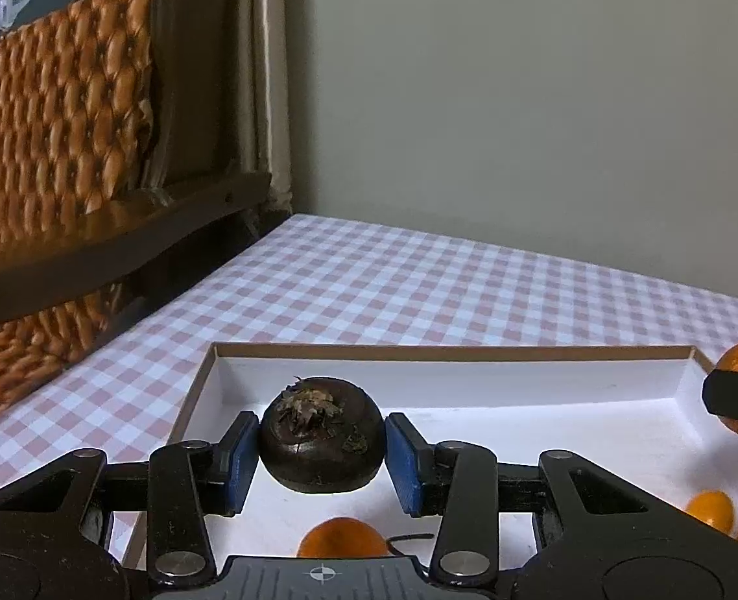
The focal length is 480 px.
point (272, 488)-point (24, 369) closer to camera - Point (272, 488)
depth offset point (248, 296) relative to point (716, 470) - 0.193m
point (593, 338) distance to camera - 0.386m
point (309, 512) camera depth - 0.224m
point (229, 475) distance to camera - 0.100m
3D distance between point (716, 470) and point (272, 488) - 0.278m
